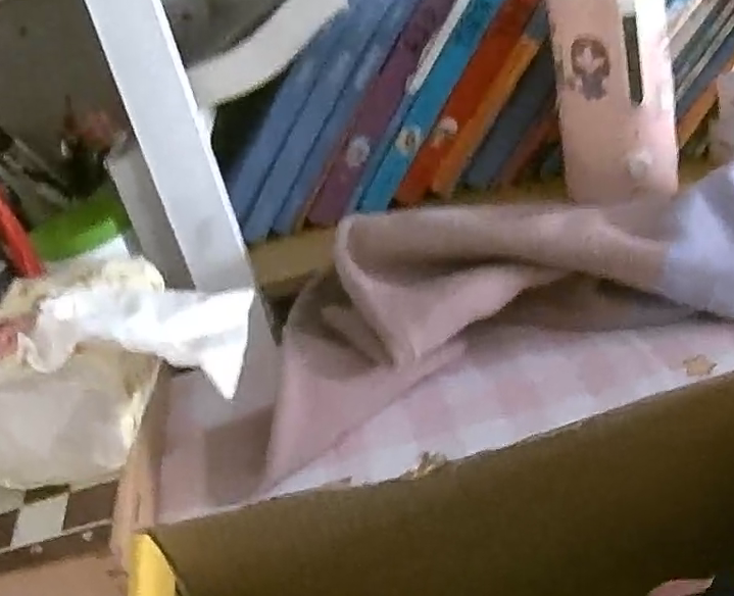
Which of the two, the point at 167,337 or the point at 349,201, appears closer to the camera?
the point at 167,337

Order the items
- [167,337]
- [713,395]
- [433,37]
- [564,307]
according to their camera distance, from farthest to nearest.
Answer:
[433,37], [564,307], [167,337], [713,395]

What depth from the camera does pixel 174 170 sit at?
472mm

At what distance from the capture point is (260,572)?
0.244m

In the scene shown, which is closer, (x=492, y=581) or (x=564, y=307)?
(x=492, y=581)

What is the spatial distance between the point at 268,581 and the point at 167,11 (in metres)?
0.584

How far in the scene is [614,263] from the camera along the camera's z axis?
1.446 ft

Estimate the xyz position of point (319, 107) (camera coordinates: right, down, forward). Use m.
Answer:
(-0.035, -0.143, 0.557)

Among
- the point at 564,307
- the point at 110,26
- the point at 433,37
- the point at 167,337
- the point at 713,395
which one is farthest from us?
the point at 433,37

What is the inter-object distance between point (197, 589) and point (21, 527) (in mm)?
165

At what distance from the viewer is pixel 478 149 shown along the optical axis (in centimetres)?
57.9

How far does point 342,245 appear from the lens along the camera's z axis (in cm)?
47.4

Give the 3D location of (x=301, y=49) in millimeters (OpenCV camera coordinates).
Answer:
(-46, -185, 540)

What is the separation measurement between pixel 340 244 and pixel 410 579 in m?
0.258

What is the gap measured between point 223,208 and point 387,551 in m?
0.301

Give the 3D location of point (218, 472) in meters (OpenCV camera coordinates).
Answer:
(-0.086, 0.099, 0.427)

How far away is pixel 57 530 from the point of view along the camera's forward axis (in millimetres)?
347

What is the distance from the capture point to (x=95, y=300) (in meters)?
0.371

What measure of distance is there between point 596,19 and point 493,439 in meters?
0.282

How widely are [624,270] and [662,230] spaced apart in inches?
1.46

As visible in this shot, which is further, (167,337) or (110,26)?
(110,26)

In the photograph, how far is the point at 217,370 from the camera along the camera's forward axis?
33.6 cm

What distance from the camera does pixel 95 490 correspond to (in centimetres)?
36.6
